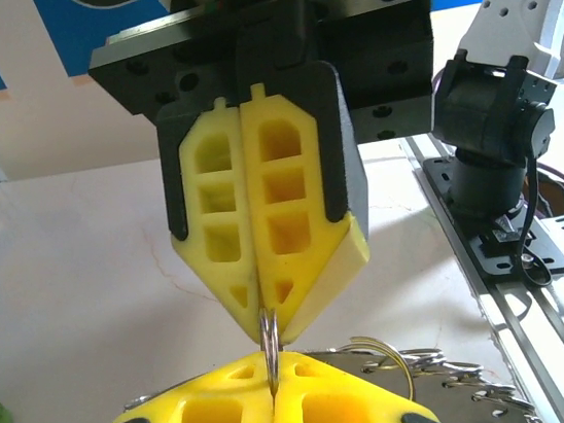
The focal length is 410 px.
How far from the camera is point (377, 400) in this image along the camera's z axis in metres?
0.068

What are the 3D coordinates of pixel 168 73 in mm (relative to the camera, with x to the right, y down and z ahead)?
(-35, -42, 124)

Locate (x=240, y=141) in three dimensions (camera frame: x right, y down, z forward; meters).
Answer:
(-0.011, -0.018, 0.106)

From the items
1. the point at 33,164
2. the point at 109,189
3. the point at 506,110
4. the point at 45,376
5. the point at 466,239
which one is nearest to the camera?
the point at 506,110

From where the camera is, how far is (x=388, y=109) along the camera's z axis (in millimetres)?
142

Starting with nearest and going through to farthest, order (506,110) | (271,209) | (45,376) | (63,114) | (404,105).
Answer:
1. (271,209)
2. (404,105)
3. (506,110)
4. (45,376)
5. (63,114)

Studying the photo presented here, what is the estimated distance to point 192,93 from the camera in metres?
0.113

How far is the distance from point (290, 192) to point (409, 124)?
0.065m

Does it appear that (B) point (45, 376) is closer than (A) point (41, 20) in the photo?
Yes

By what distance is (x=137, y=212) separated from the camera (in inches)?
20.66

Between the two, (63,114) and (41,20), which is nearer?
(41,20)

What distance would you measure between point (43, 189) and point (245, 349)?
0.479 meters

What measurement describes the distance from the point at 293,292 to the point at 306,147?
0.036 m

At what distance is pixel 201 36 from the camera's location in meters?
0.112

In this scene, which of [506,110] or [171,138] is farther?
[506,110]

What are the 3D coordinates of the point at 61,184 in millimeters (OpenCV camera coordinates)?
(-349, -42, 627)

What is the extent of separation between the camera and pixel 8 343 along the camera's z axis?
372mm

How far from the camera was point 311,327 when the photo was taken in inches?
13.16

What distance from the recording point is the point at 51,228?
0.526 meters

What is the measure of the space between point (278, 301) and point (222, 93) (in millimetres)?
58

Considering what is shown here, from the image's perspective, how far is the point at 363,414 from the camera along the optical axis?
0.068 metres

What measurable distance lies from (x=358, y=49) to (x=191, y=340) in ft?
0.948

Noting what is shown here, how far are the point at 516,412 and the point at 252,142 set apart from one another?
22.8 cm
